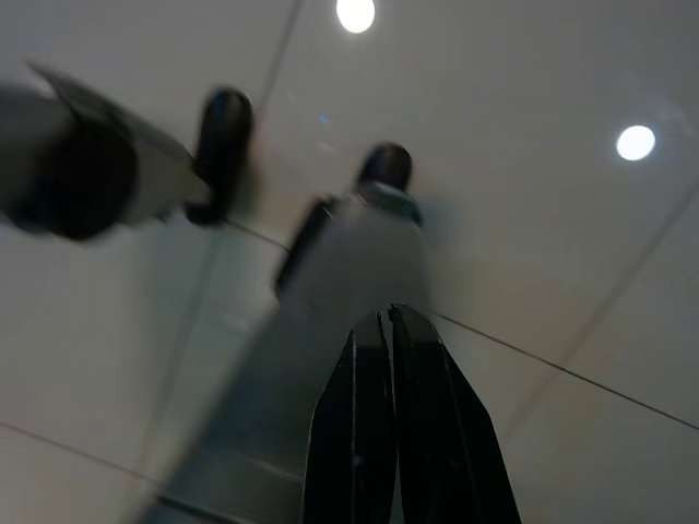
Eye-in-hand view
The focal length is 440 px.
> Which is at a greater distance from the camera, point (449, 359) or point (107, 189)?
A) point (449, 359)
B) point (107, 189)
B
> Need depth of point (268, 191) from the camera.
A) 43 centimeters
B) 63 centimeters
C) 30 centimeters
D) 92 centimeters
B
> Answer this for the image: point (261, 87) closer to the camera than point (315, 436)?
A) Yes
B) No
B
